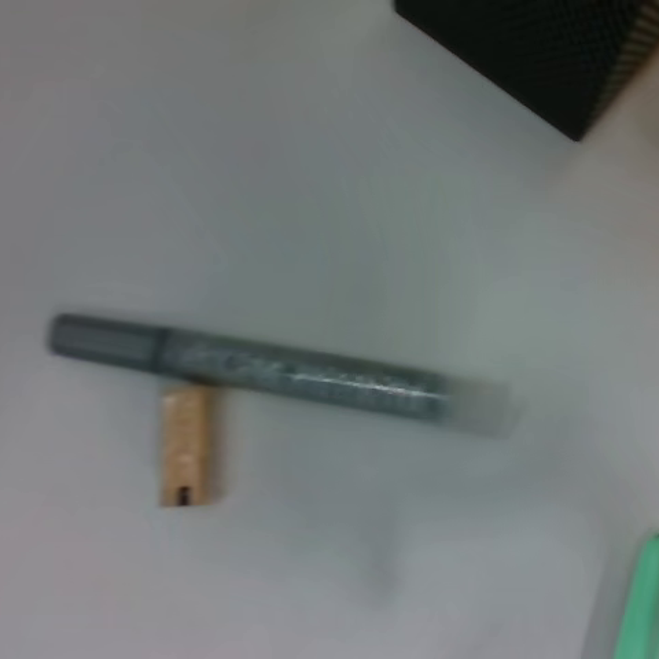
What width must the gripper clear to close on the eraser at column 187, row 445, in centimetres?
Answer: ~1.2 cm
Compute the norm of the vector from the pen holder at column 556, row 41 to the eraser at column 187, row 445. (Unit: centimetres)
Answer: ~14.0 cm
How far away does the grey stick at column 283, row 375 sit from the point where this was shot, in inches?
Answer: ~9.1 in
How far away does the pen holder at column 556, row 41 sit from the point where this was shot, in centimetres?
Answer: ~20.6 cm
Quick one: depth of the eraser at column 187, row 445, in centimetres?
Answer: ~22.1 cm
